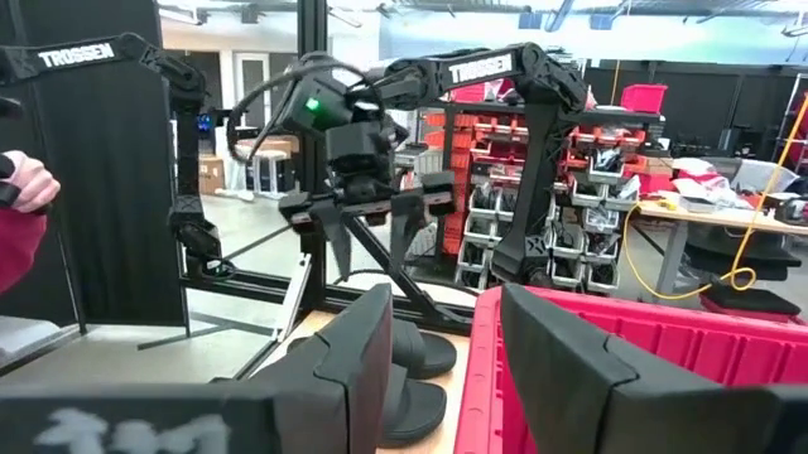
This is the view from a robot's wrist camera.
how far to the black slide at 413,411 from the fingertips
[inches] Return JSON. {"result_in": 16.3}
